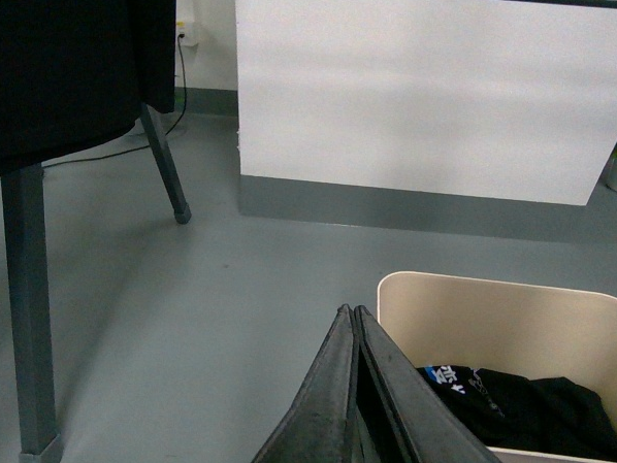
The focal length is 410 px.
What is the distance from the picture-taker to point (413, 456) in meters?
0.057

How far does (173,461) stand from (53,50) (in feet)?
1.734

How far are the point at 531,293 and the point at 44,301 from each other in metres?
0.635

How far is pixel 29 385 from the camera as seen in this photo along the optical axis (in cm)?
50.4

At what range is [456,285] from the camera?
56.6 centimetres

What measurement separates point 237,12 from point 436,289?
66.0cm

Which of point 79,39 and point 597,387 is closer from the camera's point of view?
point 79,39

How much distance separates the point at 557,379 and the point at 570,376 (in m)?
0.019

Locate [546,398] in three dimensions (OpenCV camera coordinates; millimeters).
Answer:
(350, 245, 593)

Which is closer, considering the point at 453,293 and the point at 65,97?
the point at 65,97

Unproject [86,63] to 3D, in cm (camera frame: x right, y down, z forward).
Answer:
(-20.0, -15.1, 37.1)

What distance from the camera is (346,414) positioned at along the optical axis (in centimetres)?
6.4

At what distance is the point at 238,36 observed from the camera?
2.797ft

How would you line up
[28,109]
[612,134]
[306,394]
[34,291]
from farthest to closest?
1. [612,134]
2. [34,291]
3. [28,109]
4. [306,394]

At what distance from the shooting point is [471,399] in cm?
59.9

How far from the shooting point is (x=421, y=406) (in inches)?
2.59

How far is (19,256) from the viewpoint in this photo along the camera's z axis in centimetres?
45.7

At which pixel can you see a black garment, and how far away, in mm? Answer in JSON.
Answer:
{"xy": [62, 72], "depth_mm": 356}
